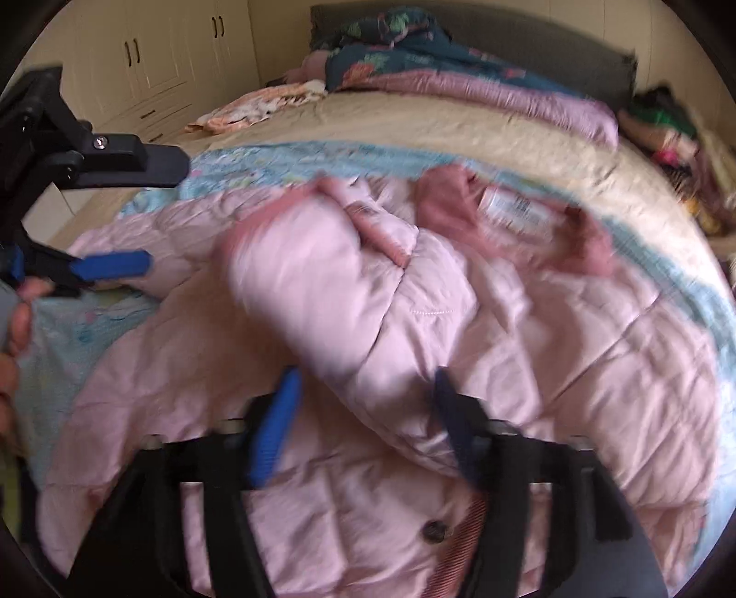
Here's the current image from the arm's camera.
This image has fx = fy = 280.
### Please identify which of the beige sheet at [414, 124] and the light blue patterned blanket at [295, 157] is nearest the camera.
The light blue patterned blanket.

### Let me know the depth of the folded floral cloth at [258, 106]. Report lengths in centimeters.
Approx. 73.0cm.

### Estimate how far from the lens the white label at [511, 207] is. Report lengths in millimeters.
Approx. 273mm.

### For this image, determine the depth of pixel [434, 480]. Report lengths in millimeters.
Approx. 122mm.

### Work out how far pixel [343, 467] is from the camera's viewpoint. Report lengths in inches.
Approx. 5.1in.

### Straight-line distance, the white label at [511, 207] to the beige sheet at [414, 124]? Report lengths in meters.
Approx. 0.409m.

